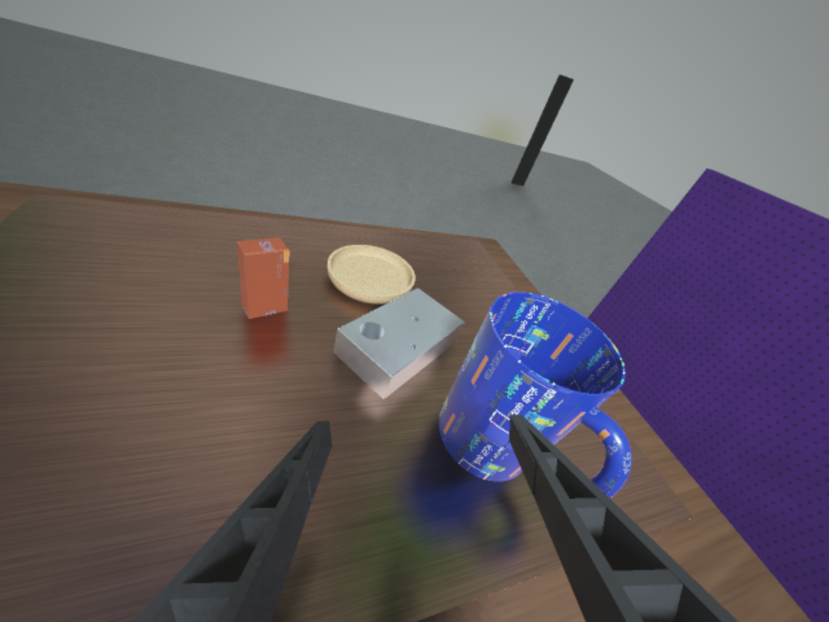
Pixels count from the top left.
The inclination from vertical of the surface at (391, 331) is 90°.
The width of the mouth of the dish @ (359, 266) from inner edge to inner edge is 77mm.
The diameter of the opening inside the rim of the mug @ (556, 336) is 68mm.
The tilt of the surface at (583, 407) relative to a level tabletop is 89°.
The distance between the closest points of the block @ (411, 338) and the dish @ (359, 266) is 10mm.
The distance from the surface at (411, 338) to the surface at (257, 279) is 113mm.
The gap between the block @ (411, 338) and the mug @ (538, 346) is 29mm.
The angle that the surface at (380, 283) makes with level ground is 0°.
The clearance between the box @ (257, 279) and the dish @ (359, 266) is 45mm.
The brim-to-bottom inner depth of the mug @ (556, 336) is 89mm.
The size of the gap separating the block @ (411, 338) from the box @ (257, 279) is 53mm.
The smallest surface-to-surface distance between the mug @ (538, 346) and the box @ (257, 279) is 137mm.
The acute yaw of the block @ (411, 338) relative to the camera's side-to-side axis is 50°.
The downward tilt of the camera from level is 38°.
